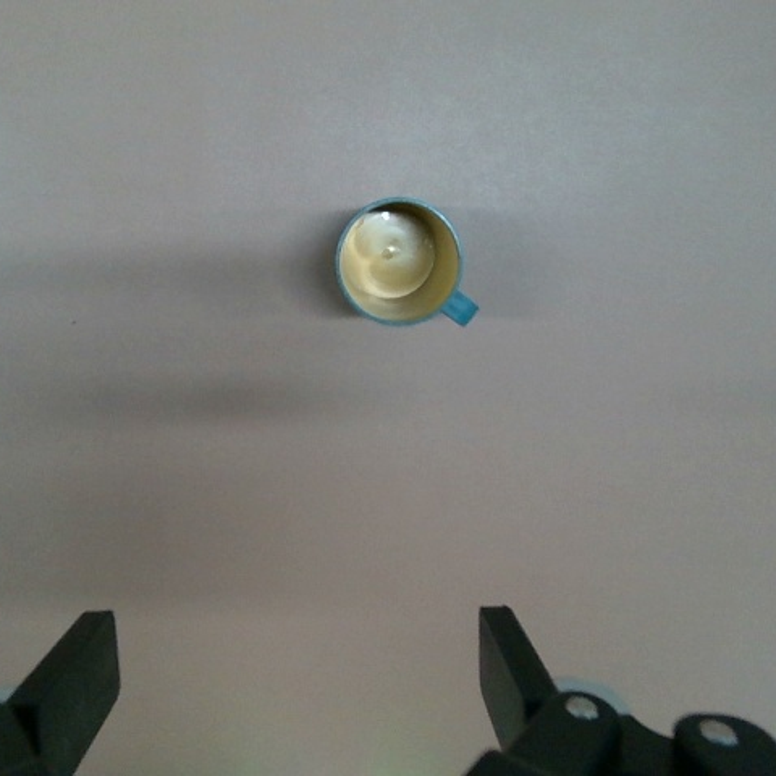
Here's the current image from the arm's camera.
1. my fingertips and the cup at <400, 262>: how far apart?
[A] 112 centimetres
[B] 37 centimetres
[C] 65 centimetres
[D] 193 centimetres
[B] 37 centimetres
